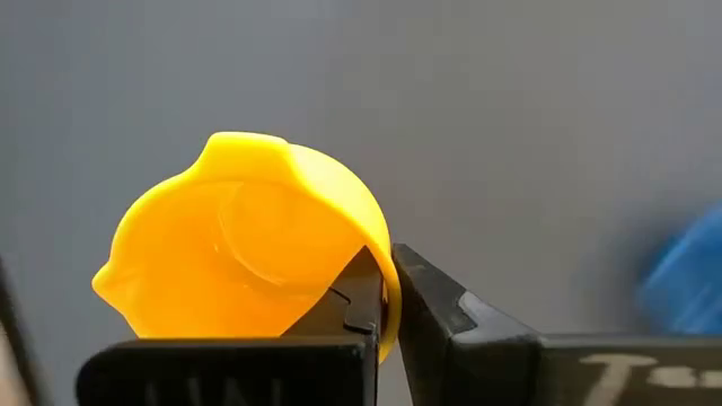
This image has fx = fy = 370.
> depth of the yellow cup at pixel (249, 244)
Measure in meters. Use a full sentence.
The yellow cup at pixel (249, 244) is at a depth of 0.116 m.
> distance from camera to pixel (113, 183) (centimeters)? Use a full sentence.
From where the picture was taken, pixel (113, 183) is about 21.8 cm away.
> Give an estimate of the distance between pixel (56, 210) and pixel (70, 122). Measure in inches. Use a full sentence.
The Euclidean distance from pixel (56, 210) to pixel (70, 122) measures 2.2 in.
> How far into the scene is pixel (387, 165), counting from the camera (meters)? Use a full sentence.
Relative to the camera, pixel (387, 165) sits at a depth of 0.179 m.
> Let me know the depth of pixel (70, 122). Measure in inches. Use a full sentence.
The z-distance from the camera to pixel (70, 122) is 8.8 in.
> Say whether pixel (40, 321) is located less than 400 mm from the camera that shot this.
yes
